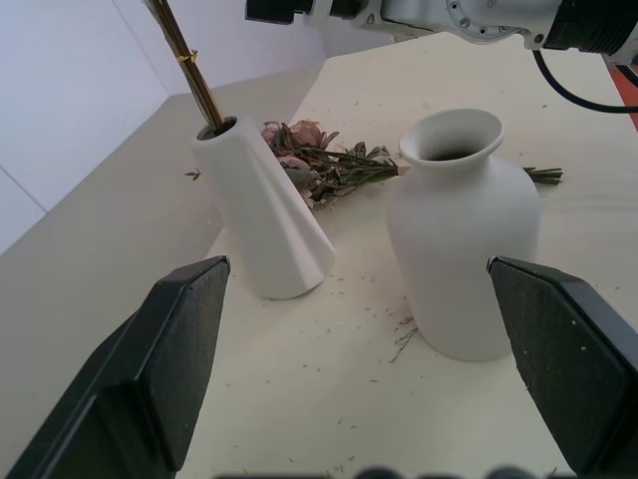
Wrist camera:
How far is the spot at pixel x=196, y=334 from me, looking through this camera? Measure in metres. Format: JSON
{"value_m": 0.078}
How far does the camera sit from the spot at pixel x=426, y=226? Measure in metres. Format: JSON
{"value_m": 0.179}
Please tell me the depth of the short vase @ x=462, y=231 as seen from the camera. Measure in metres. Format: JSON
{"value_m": 0.171}
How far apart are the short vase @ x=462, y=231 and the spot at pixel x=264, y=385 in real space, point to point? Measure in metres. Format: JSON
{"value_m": 0.158}
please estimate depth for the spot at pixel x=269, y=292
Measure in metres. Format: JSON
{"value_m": 0.294}
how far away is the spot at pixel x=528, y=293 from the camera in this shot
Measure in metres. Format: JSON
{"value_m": 0.085}
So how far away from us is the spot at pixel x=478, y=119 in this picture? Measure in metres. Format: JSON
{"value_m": 0.182}
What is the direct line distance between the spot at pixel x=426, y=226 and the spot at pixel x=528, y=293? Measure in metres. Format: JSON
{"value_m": 0.096}
